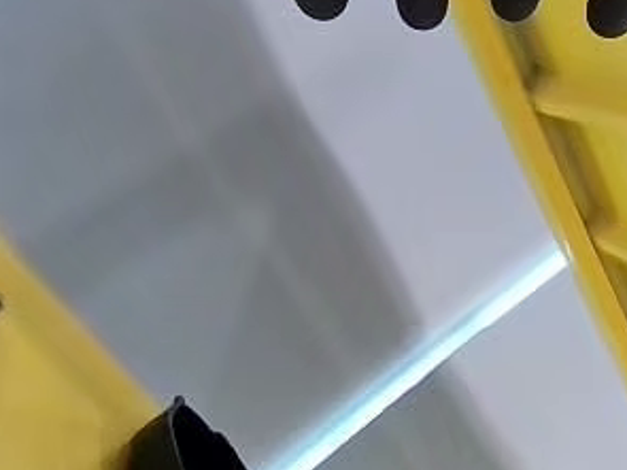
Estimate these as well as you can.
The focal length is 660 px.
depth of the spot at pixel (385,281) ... 99.3 centimeters
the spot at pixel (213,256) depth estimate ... 91.2 centimeters
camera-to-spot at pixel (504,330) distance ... 106.4 centimeters
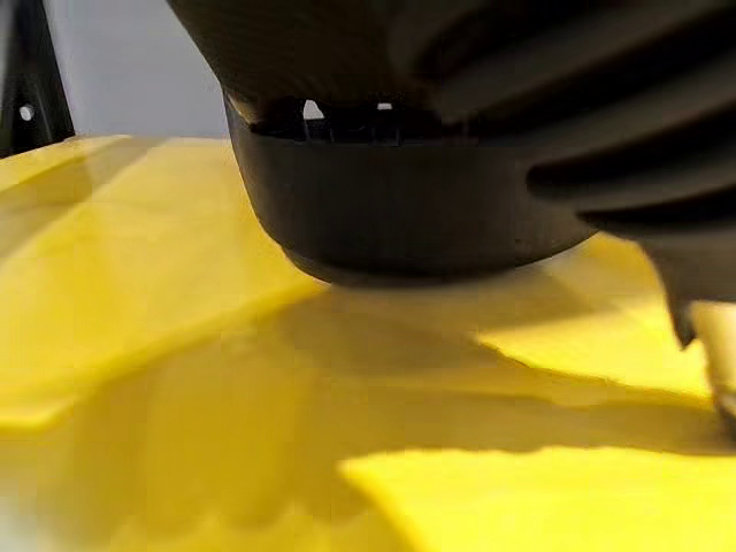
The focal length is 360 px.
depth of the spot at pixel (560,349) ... 10.6 centimeters
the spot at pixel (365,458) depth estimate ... 7.9 centimeters
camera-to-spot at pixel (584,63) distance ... 4.7 centimeters
